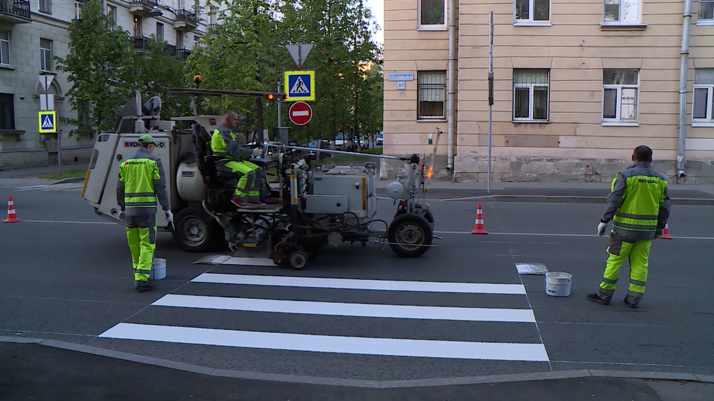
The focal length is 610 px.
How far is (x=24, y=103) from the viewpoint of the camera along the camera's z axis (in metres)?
30.6

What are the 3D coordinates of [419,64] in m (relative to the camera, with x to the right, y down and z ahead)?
(2.21, -4.83, 21.59)

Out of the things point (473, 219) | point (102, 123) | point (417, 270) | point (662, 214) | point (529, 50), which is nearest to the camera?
point (662, 214)

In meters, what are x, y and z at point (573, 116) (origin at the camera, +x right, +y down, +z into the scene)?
(7.24, -2.80, 20.28)

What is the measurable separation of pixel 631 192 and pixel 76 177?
22961 mm

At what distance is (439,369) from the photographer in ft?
16.7

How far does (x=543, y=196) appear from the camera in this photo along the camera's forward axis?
55.0 feet

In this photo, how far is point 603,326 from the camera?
6.12 meters

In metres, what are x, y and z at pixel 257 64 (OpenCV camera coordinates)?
(-3.89, -5.33, 23.69)

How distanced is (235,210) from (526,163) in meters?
13.7

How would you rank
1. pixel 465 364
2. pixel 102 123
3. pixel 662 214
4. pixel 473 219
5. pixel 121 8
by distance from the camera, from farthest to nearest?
1. pixel 121 8
2. pixel 102 123
3. pixel 473 219
4. pixel 662 214
5. pixel 465 364

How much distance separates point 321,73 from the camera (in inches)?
1208

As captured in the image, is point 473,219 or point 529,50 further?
point 529,50

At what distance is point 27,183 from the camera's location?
22812 millimetres

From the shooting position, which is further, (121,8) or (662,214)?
(121,8)

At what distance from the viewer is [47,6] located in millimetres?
32469

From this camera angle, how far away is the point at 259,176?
28.7 feet

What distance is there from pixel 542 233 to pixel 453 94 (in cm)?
1073

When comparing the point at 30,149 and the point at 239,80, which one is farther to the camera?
the point at 30,149

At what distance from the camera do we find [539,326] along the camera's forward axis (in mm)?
6160

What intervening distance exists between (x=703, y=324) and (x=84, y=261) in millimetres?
8137

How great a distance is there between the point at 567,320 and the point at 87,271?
6304mm

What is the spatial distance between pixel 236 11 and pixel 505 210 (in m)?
14.6
